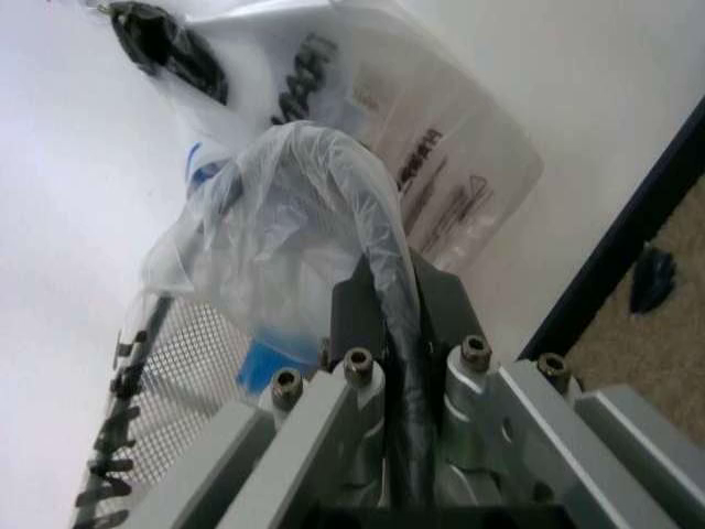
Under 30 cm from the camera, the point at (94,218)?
Nope
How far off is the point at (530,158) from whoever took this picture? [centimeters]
37.3 cm
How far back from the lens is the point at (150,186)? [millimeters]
412 mm
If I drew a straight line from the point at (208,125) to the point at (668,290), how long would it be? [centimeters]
49.8 cm
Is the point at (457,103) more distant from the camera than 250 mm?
Yep
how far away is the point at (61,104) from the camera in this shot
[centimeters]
38.0 cm
